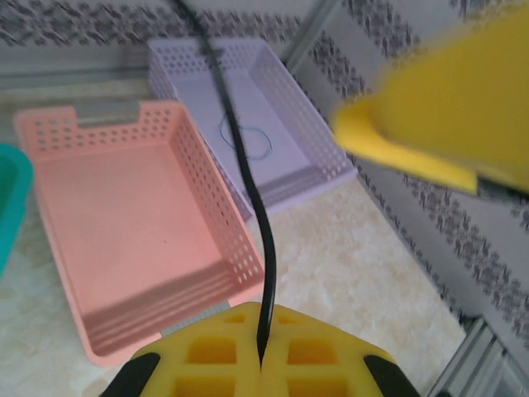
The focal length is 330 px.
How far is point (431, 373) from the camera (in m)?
0.543
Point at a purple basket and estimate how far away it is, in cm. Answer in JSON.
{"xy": [289, 108], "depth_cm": 65.5}
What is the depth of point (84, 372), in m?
0.344
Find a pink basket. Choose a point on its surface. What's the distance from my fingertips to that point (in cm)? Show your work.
Where the fingertips would meet: at (261, 320), depth ≈ 9.4 cm
Pink basket: at (125, 224), depth ≈ 43.5 cm
Ahead = object depth - fingertip depth = 43.5 - 9.4 = 34.1 cm
Right of the fingertips ≈ -18.0 cm
Down from the fingertips ≈ -0.3 cm
Distance = √(ahead² + right² + down²) = √(34.1² + (-18.0)² + (-0.3)²) = 38.6 cm
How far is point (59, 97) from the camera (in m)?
0.487
